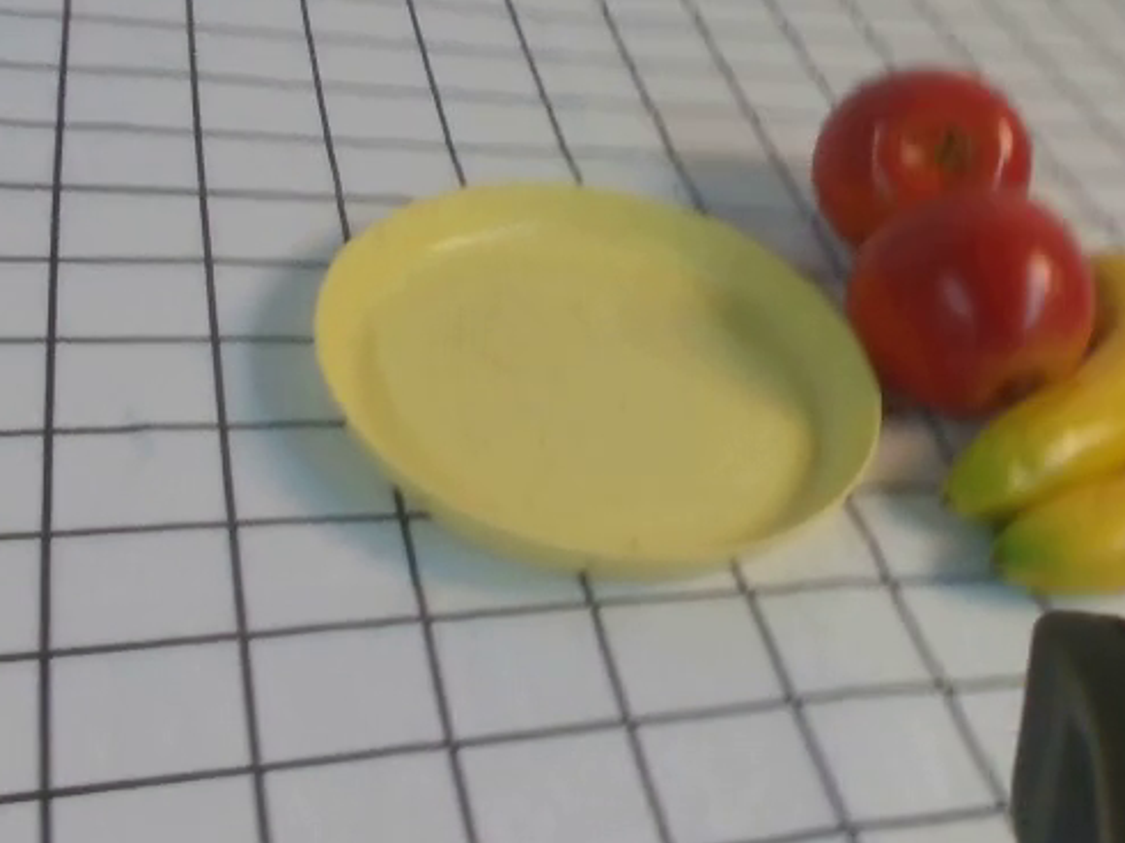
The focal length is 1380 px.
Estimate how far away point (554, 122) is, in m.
0.575
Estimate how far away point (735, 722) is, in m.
0.377
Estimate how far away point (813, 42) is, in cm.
67.2
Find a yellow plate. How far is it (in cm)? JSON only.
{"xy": [604, 384], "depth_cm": 46.4}
